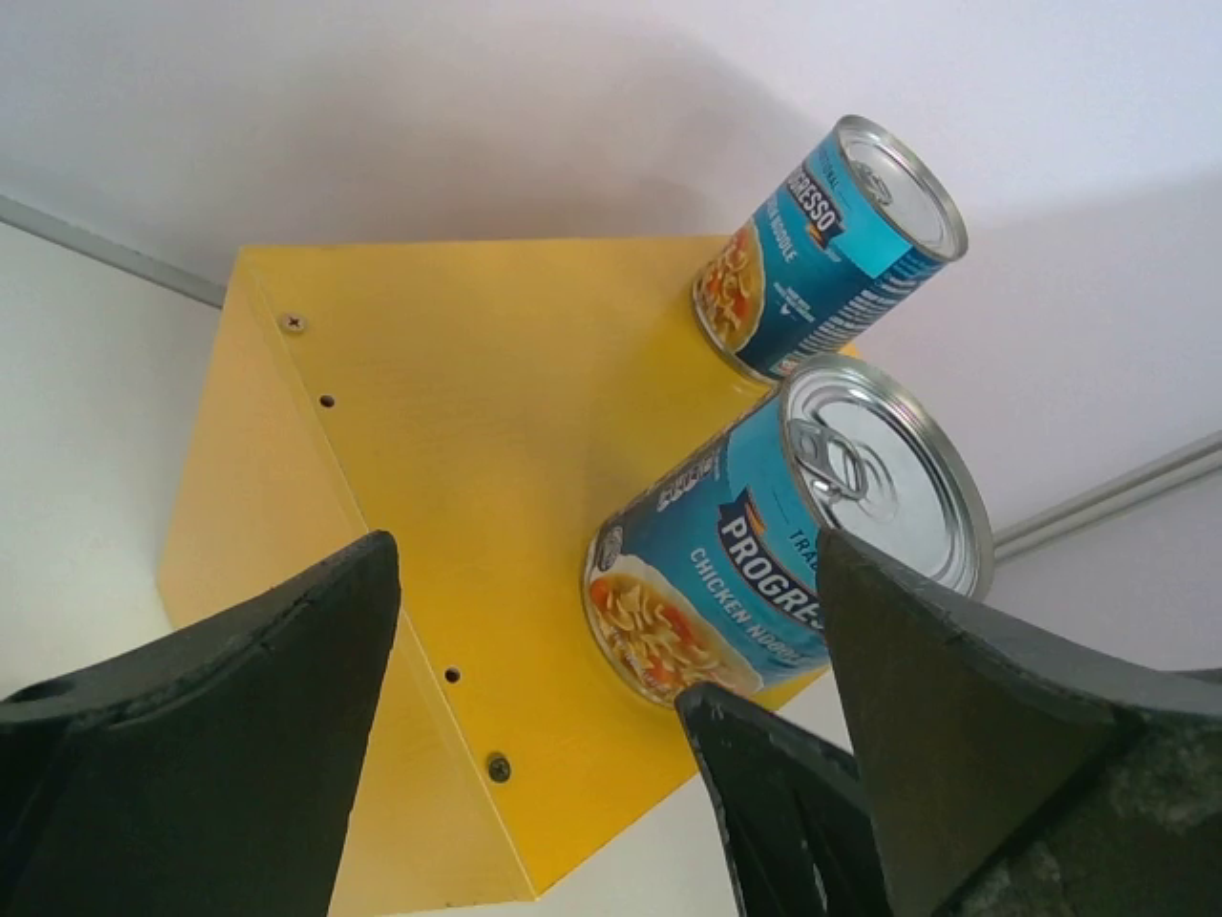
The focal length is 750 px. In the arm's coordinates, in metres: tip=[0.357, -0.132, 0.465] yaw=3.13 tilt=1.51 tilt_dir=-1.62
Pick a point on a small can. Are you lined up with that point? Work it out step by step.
Small can: at (860, 228)
Where the gripper would land if lowered straight down: (418, 696)
Gap right in the image ≈ 0.131 m
Gap up in the image ≈ 0.198 m
Image right, in the arm's axes = (cos(yaw), sin(yaw)) = (cos(3.13), sin(3.13)) = (-1.000, 0.012)
Image up, in the arm's axes = (-sin(yaw), cos(yaw)) = (-0.012, -1.000)
Move = gap right * image right + gap up * image up = 0.131 * (-1.000, 0.012) + 0.198 * (-0.012, -1.000) = (-0.133, -0.196) m
Goal = tip + move = (0.357, -0.132) + (-0.133, -0.196) = (0.224, -0.328) m
Length of the move = sqrt((-0.133)^2 + (-0.196)^2) = 0.237 m
Lined up (within 0.02 m)? 0.237 >= 0.02, so no
